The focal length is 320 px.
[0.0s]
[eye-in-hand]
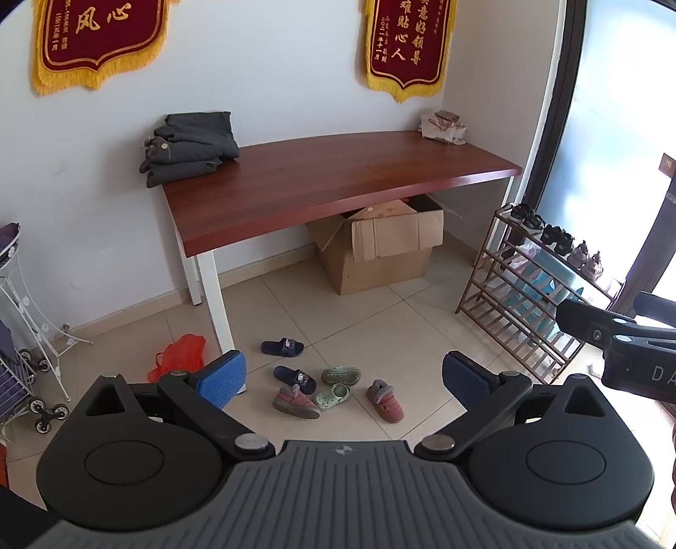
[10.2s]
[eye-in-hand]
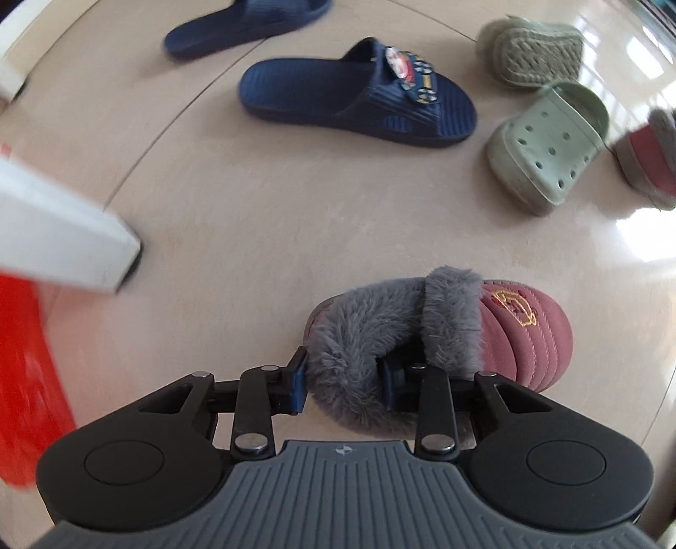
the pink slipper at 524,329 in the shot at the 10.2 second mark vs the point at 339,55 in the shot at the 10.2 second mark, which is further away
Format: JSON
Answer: {"result": "point at 339,55 in the shot at the 10.2 second mark"}
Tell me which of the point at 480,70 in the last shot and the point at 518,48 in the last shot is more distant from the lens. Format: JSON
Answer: {"result": "point at 480,70 in the last shot"}
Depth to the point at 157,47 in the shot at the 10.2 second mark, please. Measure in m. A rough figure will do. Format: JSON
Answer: {"result_m": 0.3}
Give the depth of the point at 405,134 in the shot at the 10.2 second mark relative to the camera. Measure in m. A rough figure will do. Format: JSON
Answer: {"result_m": 0.2}
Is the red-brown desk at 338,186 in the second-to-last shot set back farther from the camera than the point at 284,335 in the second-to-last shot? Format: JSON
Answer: {"result": false}
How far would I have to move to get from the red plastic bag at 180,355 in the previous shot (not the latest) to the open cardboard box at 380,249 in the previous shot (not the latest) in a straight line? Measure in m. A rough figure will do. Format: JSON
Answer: {"result_m": 1.1}
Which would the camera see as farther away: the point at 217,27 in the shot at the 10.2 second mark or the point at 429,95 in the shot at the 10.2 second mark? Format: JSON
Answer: {"result": "point at 217,27 in the shot at the 10.2 second mark"}
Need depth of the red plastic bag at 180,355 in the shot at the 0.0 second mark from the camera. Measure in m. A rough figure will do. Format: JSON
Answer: {"result_m": 1.2}
